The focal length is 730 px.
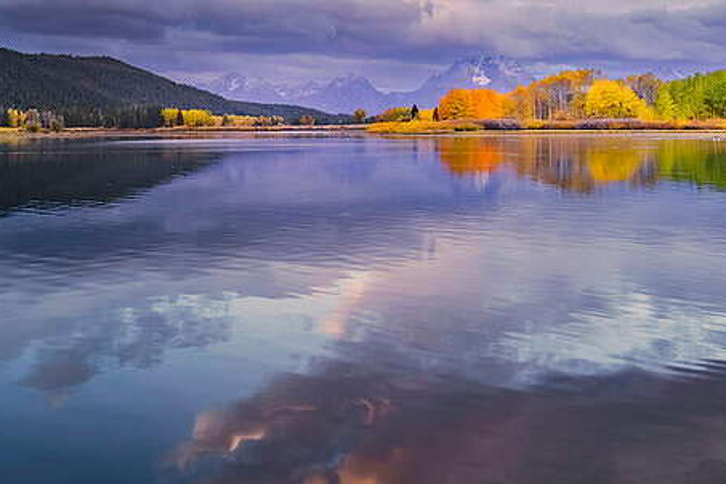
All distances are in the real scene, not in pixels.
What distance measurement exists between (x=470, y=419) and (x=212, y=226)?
26013 millimetres

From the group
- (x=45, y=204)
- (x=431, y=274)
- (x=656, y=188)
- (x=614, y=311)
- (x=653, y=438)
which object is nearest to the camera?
(x=653, y=438)

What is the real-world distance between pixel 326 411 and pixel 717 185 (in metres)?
54.0

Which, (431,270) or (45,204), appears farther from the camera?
(45,204)

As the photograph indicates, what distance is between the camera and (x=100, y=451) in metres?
12.4

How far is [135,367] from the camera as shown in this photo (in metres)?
16.2

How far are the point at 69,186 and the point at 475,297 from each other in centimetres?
4649

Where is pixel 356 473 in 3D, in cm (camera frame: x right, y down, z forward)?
(-20, 334, 1178)

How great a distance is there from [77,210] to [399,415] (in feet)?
116

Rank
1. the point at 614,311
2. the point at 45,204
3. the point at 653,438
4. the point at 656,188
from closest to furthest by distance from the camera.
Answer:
the point at 653,438
the point at 614,311
the point at 45,204
the point at 656,188

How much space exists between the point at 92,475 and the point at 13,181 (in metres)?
61.0

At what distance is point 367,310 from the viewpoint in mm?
21585

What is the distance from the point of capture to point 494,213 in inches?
1710

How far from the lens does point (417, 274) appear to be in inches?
1042

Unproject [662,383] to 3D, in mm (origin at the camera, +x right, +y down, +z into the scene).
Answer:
(5820, 2639, 16120)

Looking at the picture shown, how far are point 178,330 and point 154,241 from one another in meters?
14.9

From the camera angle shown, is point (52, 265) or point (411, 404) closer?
point (411, 404)

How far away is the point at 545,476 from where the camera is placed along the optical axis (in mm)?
11853

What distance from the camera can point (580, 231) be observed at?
36.6 metres

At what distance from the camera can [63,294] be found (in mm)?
22780

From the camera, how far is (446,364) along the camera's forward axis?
1697 centimetres

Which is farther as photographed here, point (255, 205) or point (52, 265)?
point (255, 205)

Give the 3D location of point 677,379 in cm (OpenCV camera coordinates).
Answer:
(622, 259, 1645)
